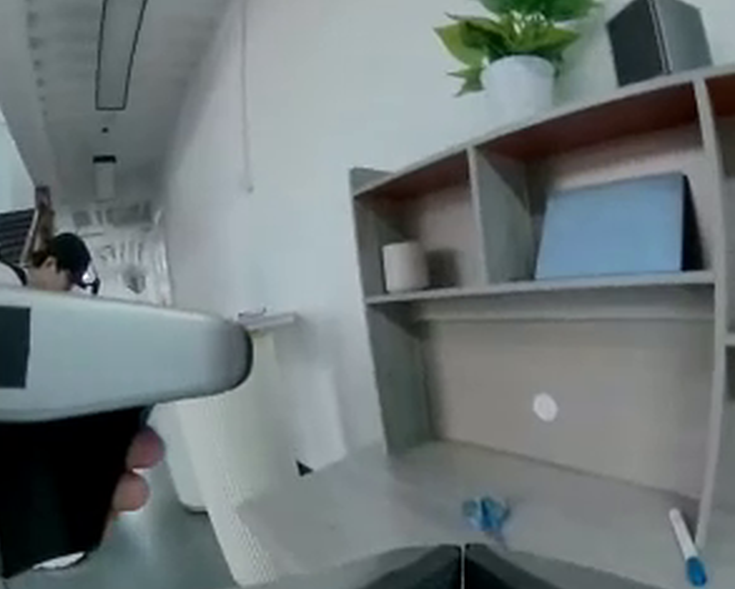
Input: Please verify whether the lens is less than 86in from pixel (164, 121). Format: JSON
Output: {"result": false}
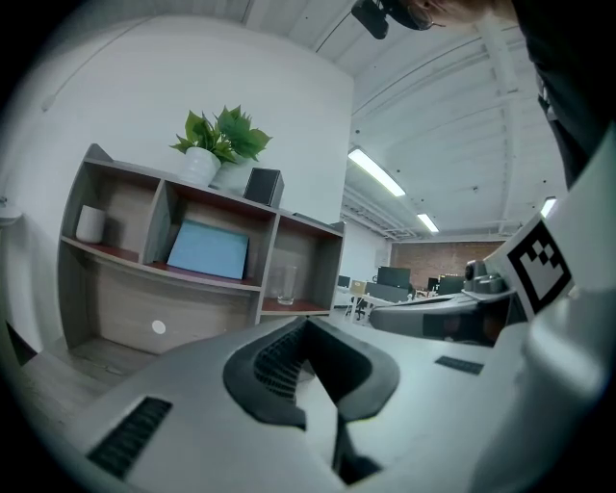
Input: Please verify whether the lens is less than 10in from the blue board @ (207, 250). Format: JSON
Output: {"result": false}
